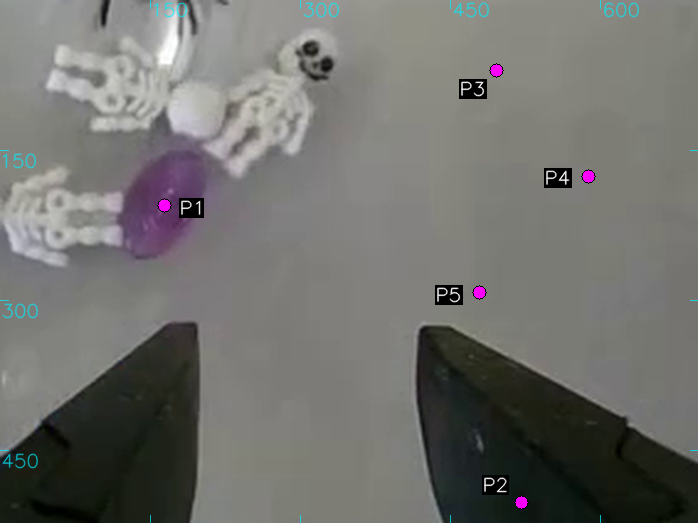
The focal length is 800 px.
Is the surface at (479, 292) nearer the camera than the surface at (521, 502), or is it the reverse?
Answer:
surface at (521, 502)
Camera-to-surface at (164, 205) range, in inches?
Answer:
6.4
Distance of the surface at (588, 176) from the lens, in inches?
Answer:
8.2
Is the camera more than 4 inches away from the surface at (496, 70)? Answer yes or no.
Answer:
yes
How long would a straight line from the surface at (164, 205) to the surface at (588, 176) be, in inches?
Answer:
4.3
